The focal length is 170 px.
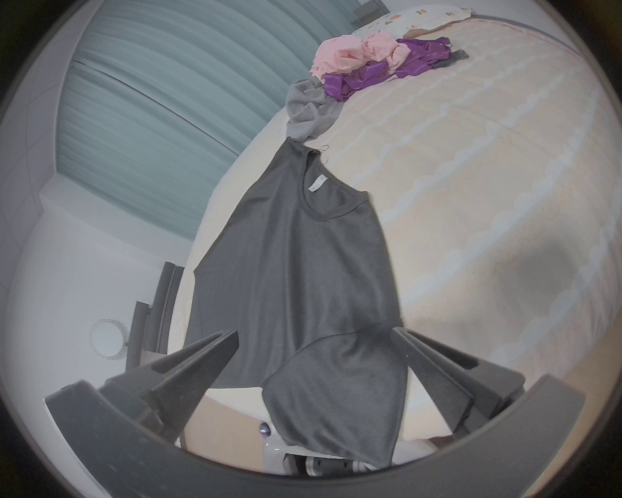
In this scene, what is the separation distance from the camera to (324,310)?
0.163m

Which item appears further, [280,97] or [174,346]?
[280,97]

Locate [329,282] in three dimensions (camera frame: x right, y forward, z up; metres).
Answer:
(0.019, 0.173, -0.036)

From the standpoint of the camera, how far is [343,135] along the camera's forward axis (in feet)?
0.884

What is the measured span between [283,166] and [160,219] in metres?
2.601

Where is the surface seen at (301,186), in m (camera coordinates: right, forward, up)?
(-0.016, 0.279, 0.106)

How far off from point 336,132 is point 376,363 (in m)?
0.366

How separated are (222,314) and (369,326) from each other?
31.2cm

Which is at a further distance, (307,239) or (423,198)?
(307,239)

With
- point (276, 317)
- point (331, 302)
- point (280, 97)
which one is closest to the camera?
point (331, 302)

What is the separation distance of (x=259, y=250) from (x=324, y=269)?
0.155 meters

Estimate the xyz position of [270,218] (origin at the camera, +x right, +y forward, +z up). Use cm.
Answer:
(-7.8, 31.0, 5.7)

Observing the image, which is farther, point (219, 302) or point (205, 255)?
point (205, 255)

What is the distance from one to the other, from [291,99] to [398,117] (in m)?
0.261

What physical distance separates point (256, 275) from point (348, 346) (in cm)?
19.5

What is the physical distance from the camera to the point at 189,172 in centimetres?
148.6

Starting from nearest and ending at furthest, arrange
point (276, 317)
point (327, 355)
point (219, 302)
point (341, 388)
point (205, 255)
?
point (341, 388) → point (327, 355) → point (276, 317) → point (219, 302) → point (205, 255)

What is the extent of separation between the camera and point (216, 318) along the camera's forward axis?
32.9cm

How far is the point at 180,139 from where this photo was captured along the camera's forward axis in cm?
117.5

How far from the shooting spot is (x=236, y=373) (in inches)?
8.57

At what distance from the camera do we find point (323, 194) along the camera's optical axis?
0.238 m

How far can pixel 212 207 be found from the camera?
1007mm

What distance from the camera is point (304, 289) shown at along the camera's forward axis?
193mm
